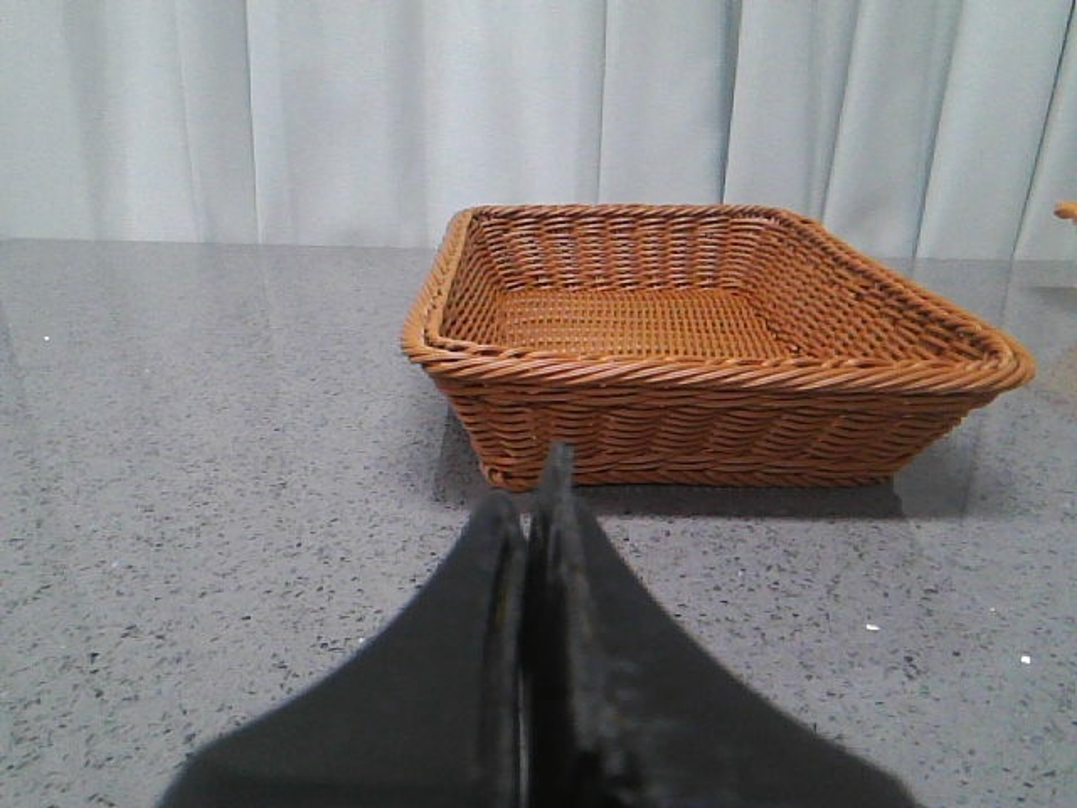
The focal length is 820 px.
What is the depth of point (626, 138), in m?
0.744
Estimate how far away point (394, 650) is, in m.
0.073
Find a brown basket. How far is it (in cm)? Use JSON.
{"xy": [707, 406], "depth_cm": 30.4}
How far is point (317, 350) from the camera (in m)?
0.502
